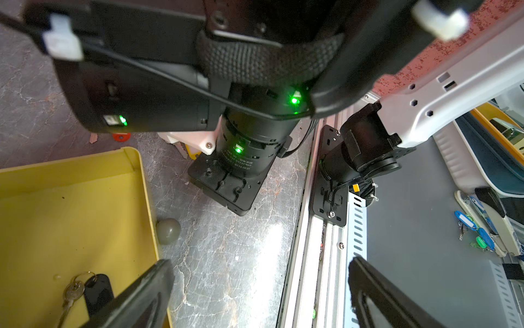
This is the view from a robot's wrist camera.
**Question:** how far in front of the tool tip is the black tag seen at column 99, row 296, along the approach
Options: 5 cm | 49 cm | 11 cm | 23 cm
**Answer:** 5 cm

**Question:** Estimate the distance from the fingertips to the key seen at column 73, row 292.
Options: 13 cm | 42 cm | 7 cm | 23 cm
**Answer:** 23 cm

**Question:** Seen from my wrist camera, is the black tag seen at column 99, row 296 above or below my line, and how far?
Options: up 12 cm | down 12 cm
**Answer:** down 12 cm

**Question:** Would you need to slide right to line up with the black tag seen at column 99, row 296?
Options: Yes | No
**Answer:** No

